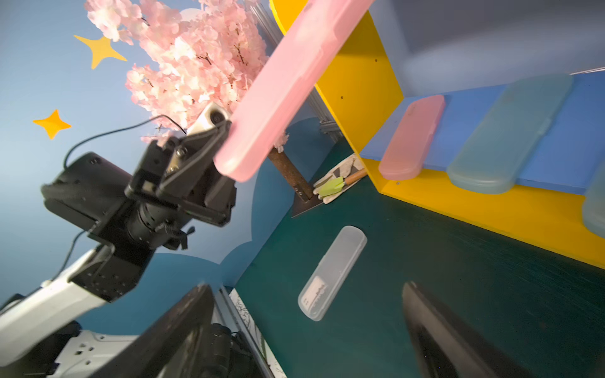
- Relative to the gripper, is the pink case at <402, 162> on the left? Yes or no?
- No.
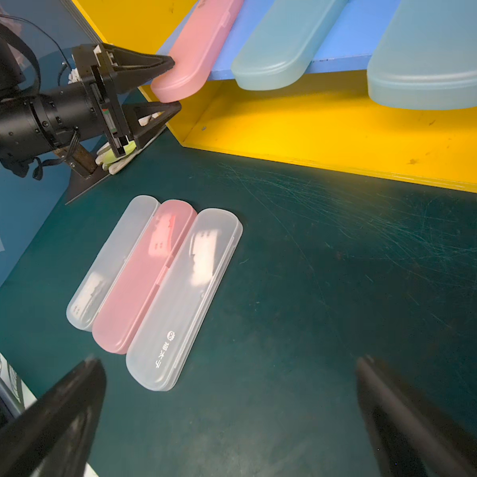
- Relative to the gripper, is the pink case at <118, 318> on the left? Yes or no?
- Yes.
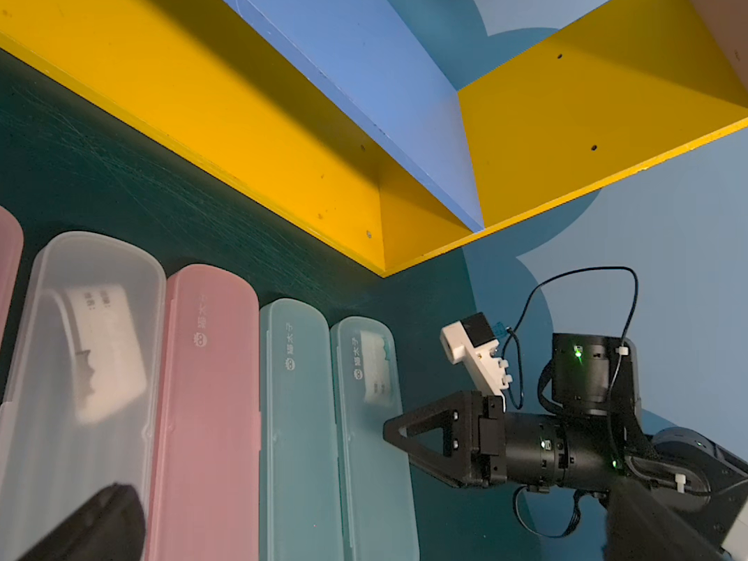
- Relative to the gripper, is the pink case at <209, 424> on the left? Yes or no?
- Yes.
